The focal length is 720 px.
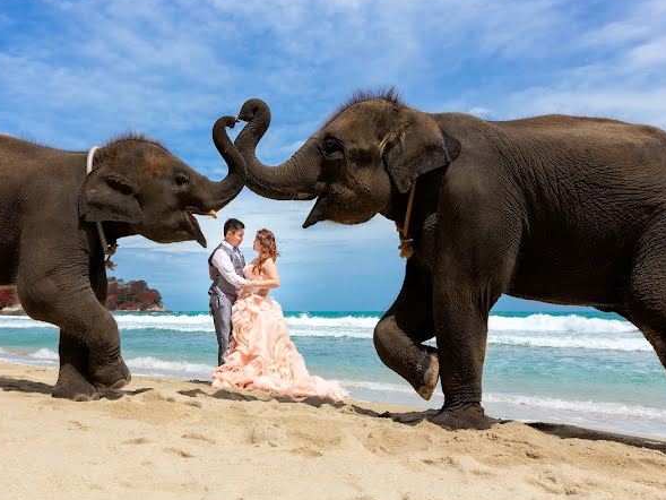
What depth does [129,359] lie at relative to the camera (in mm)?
15524

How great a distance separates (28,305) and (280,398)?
3090 mm

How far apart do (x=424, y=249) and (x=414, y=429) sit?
1.32 metres

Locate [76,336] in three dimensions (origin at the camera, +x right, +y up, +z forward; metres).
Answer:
(-2.06, -0.70, 5.63)

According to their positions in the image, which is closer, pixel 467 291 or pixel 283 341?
pixel 467 291

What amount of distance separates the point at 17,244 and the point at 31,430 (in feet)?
6.72

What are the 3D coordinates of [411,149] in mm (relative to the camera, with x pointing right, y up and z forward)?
(583, 757, 5446)

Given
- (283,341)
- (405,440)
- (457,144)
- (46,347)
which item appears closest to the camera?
(405,440)

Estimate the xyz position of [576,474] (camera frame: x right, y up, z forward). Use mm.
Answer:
(1305, -1211, 4083)

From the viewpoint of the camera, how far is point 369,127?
5.69 m

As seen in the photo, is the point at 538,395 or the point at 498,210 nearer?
the point at 498,210

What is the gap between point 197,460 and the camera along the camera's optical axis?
3.74 meters

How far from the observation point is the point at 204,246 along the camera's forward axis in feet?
20.8

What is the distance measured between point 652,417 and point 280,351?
4.28 meters

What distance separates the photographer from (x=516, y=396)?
10.2 m

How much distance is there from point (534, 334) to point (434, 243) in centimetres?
2473

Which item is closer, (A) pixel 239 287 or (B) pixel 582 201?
(B) pixel 582 201

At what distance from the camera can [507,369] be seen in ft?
47.5

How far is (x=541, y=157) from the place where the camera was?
18.0 ft

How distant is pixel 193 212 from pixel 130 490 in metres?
3.34

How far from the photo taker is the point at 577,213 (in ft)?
17.8

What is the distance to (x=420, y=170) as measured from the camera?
17.7 ft

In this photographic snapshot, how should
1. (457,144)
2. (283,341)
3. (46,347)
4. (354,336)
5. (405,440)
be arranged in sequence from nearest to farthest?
1. (405,440)
2. (457,144)
3. (283,341)
4. (46,347)
5. (354,336)
